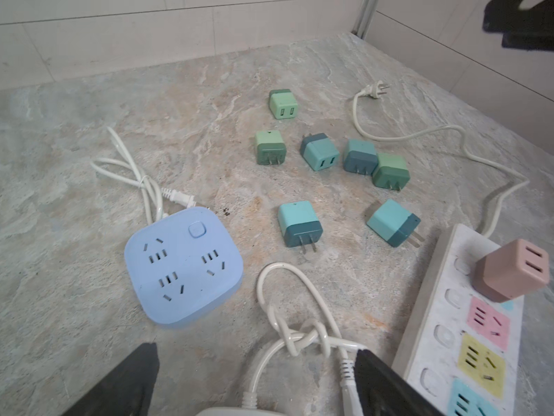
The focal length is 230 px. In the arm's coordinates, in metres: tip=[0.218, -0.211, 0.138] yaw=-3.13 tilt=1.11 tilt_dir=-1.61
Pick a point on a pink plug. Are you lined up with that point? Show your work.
Pink plug: pixel (511, 276)
Where the gripper would land, going straight down: (240, 384)
Offset right in the image ≈ 0.232 m
Offset up in the image ≈ 0.067 m
Image right, in the arm's axes = (cos(yaw), sin(yaw)) = (cos(-3.13), sin(-3.13)) = (-1.000, -0.012)
Image up, in the arm's axes = (-sin(yaw), cos(yaw)) = (0.012, -1.000)
Move = offset right × image right + offset up × image up = 0.232 × (-1.000, -0.012) + 0.067 × (0.012, -1.000) = (-0.231, -0.070) m
New position = tip + move = (0.218, -0.211) + (-0.231, -0.070) = (-0.013, -0.281) m
Length of the move = √((-0.231)² + (-0.070)²) = 0.241 m
Lined up (within 0.02 m)? 0.241 ≥ 0.02, so no
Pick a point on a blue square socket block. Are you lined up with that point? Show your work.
Blue square socket block: pixel (183, 269)
Where the gripper would land, going straight down: (240, 384)
Offset right in the image ≈ -0.057 m
Offset up in the image ≈ 0.082 m
Image right, in the arm's axes = (cos(yaw), sin(yaw)) = (cos(-3.13), sin(-3.13)) = (-1.000, -0.012)
Image up, in the arm's axes = (-sin(yaw), cos(yaw)) = (0.012, -1.000)
Move = offset right × image right + offset up × image up = -0.057 × (-1.000, -0.012) + 0.082 × (0.012, -1.000) = (0.058, -0.081) m
New position = tip + move = (0.218, -0.211) + (0.058, -0.081) = (0.276, -0.292) m
Length of the move = √(0.058² + (-0.081)²) = 0.100 m
Lined up (within 0.02 m)? 0.100 ≥ 0.02, so no
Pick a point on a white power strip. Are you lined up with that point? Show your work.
White power strip: pixel (431, 316)
Where the gripper would land, going straight down: (240, 384)
Offset right in the image ≈ 0.175 m
Offset up in the image ≈ 0.045 m
Image right, in the arm's axes = (cos(yaw), sin(yaw)) = (cos(-3.13), sin(-3.13)) = (-1.000, -0.012)
Image up, in the arm's axes = (-sin(yaw), cos(yaw)) = (0.012, -1.000)
Move = offset right × image right + offset up × image up = 0.175 × (-1.000, -0.012) + 0.045 × (0.012, -1.000) = (-0.174, -0.047) m
New position = tip + move = (0.218, -0.211) + (-0.174, -0.047) = (0.044, -0.258) m
Length of the move = √((-0.174)² + (-0.047)²) = 0.180 m
Lined up (within 0.02 m)? 0.180 ≥ 0.02, so no
